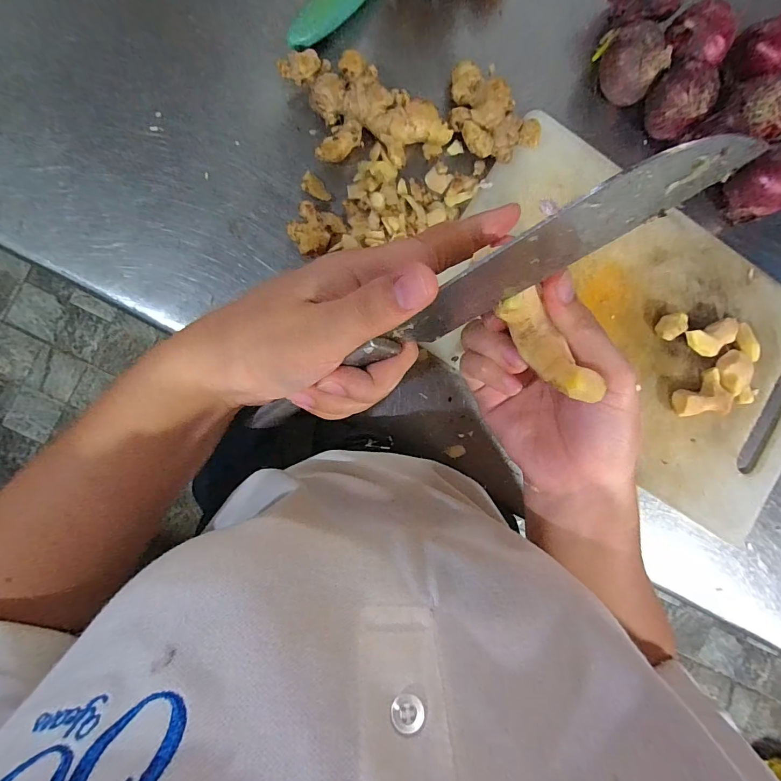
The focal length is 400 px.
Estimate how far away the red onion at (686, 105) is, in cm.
35.8
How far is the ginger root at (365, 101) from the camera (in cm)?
34.5
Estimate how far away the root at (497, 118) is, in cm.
35.7
